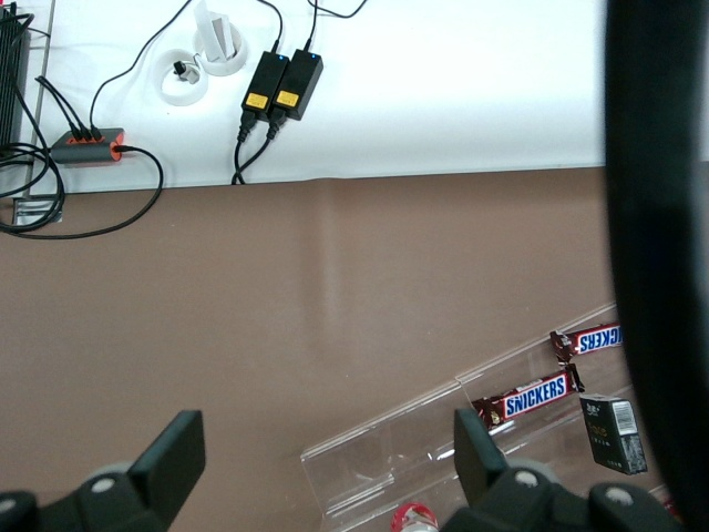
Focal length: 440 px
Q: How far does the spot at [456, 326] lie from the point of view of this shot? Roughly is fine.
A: Roughly 59 centimeters.
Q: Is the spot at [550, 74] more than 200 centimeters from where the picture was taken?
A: Nope.
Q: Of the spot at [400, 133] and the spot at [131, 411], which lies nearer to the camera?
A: The spot at [131, 411].
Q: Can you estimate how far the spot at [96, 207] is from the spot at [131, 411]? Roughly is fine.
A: Roughly 30 centimeters.
